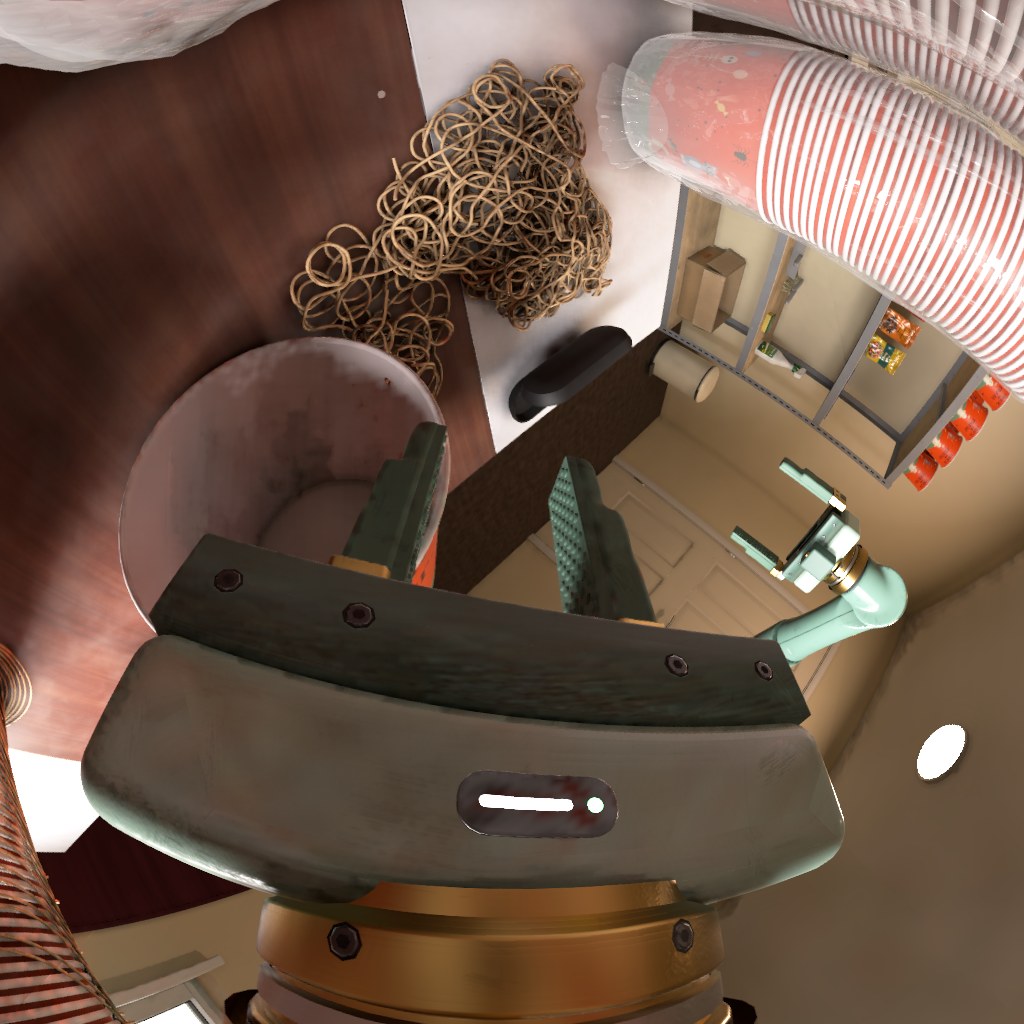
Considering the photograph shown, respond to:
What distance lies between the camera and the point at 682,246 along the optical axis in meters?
1.652

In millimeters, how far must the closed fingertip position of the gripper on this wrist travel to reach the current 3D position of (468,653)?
100

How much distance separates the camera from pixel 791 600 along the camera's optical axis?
239.3 cm

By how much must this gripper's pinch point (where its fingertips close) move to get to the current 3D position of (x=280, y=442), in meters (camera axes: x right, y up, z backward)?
(-0.154, 0.031, -0.117)

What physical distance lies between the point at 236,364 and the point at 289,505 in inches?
5.12

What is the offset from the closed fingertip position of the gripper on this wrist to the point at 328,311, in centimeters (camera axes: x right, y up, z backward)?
(-11.0, 10.8, -8.6)

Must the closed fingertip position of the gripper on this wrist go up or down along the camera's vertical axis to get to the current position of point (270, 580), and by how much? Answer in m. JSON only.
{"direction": "down", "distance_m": 0.027}

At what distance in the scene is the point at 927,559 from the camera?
1844 millimetres

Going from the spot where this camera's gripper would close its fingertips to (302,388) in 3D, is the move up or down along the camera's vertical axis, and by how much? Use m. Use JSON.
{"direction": "up", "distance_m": 0.059}

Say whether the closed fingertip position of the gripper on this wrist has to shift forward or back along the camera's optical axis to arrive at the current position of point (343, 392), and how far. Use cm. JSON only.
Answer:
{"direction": "forward", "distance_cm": 9.5}

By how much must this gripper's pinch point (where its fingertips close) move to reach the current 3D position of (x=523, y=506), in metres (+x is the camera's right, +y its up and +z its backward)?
(0.068, 0.014, -2.298)

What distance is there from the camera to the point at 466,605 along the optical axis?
65mm

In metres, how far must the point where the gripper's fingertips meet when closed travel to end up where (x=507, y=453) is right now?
1.827

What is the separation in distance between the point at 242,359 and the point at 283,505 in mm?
132

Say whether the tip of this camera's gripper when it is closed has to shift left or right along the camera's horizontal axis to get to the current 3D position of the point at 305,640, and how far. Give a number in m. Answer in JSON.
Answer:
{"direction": "left", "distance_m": 0.023}

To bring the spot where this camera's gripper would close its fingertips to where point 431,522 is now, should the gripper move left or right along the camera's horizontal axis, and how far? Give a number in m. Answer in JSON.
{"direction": "left", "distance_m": 0.028}

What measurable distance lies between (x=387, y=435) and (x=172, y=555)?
0.499 feet

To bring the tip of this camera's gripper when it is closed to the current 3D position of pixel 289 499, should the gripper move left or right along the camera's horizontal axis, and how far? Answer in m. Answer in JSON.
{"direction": "left", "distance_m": 0.168}

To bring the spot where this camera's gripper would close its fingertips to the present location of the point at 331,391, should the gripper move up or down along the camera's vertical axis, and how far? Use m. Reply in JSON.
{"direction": "up", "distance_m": 0.057}

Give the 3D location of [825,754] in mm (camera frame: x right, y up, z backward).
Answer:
(1904, -1473, -1899)
